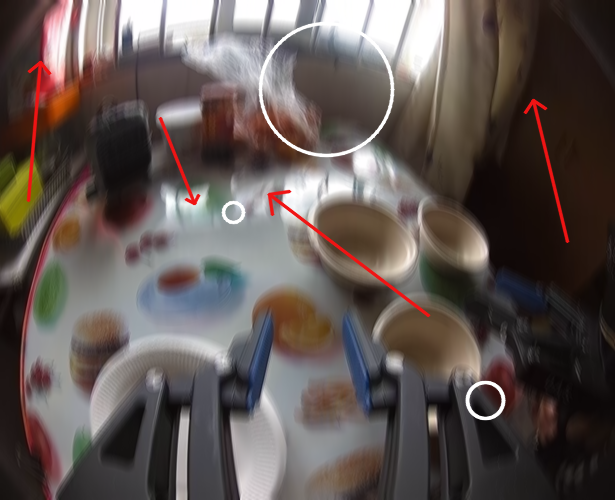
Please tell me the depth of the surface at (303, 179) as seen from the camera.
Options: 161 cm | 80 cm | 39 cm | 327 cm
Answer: 39 cm
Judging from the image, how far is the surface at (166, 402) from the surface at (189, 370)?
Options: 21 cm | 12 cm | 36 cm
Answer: 12 cm
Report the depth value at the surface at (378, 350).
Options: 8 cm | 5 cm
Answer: 8 cm
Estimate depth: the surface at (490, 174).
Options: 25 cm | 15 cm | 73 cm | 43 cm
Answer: 73 cm
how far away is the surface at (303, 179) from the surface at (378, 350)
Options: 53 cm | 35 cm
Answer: 35 cm
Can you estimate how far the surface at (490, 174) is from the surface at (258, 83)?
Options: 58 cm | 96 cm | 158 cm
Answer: 96 cm
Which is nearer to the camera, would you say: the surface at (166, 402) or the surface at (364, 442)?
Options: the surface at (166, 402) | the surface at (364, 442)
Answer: the surface at (166, 402)
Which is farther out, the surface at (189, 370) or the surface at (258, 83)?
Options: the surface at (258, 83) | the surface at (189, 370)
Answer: the surface at (258, 83)
